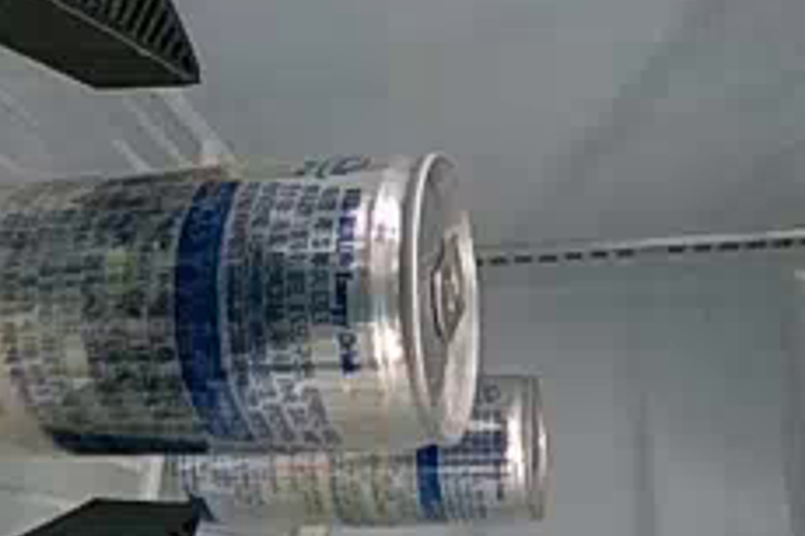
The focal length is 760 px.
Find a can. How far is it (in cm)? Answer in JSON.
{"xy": [194, 310], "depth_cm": 11.6}
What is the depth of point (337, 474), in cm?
25.7
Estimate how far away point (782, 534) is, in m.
0.392
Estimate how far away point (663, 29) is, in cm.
26.7
